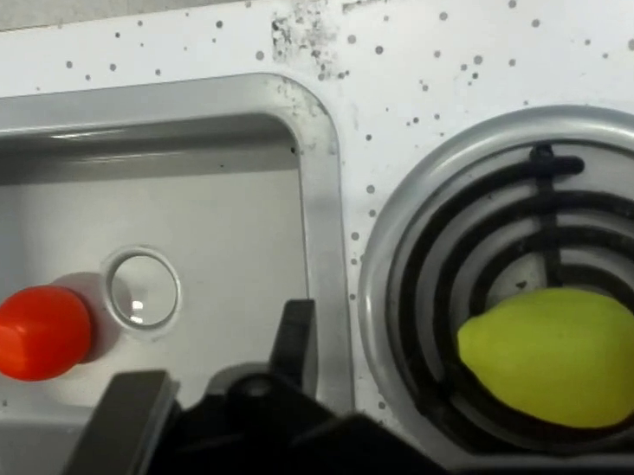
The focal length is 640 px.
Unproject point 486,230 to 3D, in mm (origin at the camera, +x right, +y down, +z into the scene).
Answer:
(54, -2, 198)

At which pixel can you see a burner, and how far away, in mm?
[573,124], 192 mm

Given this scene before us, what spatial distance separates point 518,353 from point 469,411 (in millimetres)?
41

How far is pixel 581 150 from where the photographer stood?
193 millimetres

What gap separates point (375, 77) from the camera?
8.59 inches

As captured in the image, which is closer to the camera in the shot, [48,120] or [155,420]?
[155,420]

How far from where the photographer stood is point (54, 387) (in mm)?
361

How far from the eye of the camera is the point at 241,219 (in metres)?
0.313

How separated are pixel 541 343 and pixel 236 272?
18.0cm

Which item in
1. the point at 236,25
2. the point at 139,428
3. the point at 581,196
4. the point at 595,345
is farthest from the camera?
the point at 236,25

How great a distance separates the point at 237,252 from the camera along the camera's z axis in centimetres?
31.6

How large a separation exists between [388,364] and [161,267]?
0.527 feet

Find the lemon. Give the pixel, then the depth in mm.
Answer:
(556, 356), 167 mm

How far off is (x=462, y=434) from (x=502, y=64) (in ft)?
0.403

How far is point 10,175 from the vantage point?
0.352 meters

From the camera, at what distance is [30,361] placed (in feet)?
1.060

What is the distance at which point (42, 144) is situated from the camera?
0.300m

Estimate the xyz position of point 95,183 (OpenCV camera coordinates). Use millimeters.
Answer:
(-112, -27, 338)

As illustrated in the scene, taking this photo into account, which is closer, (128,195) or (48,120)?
(48,120)

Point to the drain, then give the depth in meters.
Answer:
(144, 288), 0.338 meters
